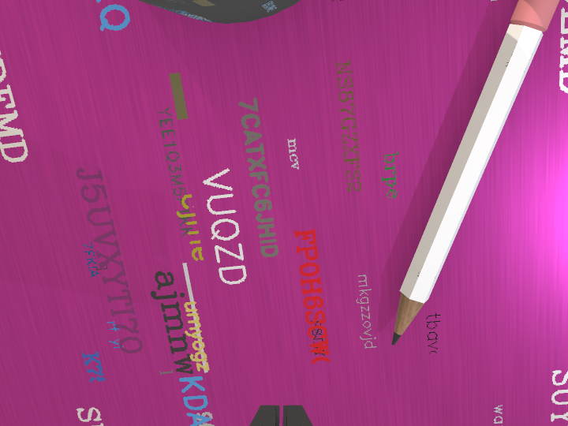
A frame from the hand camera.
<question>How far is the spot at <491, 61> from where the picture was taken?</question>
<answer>0.143 m</answer>
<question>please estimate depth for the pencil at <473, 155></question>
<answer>0.142 m</answer>
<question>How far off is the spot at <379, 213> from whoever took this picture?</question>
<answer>0.158 m</answer>
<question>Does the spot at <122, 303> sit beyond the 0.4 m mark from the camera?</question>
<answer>no</answer>
